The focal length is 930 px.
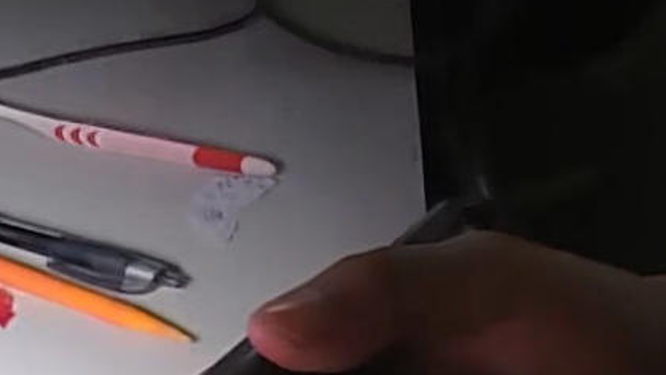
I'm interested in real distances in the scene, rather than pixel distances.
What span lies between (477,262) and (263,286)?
0.184m

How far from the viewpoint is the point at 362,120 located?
0.458 m

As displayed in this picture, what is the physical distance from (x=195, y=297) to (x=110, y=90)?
15.1 cm

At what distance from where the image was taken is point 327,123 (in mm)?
461

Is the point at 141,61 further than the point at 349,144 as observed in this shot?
Yes

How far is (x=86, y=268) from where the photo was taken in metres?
0.374

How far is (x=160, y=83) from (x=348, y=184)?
0.116 m

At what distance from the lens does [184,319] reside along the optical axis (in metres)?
0.359

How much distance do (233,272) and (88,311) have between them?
0.057 m

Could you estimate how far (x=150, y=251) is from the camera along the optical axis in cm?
38.5

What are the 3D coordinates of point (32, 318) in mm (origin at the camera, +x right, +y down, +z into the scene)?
(-110, 48, 361)

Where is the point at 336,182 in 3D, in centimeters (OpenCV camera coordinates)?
(0.3, -0.2, 42.9)

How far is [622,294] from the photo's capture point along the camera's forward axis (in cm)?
22.5

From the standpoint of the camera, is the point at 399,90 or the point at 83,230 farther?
the point at 399,90

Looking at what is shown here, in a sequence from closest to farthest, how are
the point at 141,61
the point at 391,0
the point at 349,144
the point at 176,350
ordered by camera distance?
the point at 176,350, the point at 349,144, the point at 141,61, the point at 391,0

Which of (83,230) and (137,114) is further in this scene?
(137,114)

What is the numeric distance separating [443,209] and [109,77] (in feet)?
0.906

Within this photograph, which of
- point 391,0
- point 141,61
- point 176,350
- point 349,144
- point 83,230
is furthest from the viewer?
point 391,0

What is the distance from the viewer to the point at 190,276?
375 mm

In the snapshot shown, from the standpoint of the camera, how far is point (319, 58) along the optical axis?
1.631ft

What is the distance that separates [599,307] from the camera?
21.7 centimetres

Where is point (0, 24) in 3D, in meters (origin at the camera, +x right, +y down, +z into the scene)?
(-0.214, -0.106, 0.632)

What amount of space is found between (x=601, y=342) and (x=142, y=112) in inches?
11.67
